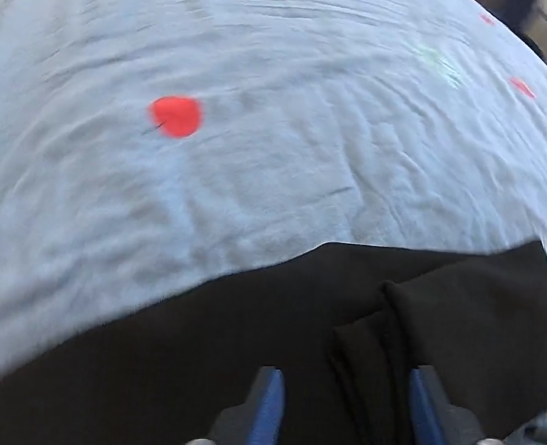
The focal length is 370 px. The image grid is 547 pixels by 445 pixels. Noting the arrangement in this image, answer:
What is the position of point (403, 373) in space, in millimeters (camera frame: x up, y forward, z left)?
(-90, 200, -77)

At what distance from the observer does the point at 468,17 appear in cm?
62.2

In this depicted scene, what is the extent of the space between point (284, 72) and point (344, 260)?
0.694 feet

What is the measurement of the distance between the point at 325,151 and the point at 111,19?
1.001ft

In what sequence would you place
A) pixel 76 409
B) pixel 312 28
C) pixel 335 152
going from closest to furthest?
pixel 76 409
pixel 335 152
pixel 312 28

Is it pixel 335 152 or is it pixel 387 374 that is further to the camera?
pixel 335 152

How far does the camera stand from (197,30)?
368 millimetres

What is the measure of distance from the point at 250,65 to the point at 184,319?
0.256 metres

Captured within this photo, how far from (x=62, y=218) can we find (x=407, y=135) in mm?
305

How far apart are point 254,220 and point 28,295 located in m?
0.164

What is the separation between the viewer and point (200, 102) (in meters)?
0.310

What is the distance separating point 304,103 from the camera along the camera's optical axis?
0.333 meters

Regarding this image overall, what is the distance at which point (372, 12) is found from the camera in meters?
0.496

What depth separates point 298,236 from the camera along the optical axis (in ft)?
0.839

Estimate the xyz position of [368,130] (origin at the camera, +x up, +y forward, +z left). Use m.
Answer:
(0.087, 0.330, -0.085)

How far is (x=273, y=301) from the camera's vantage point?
221mm

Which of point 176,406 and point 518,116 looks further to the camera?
point 518,116

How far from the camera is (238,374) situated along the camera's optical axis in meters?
0.195

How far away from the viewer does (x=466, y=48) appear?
0.515m

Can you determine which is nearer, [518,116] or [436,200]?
[436,200]

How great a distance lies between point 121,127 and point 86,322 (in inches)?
6.24

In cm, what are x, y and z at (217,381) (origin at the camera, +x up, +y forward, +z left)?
(-8.6, 19.2, 3.3)

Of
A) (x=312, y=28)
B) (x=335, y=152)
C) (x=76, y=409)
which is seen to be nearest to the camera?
(x=76, y=409)
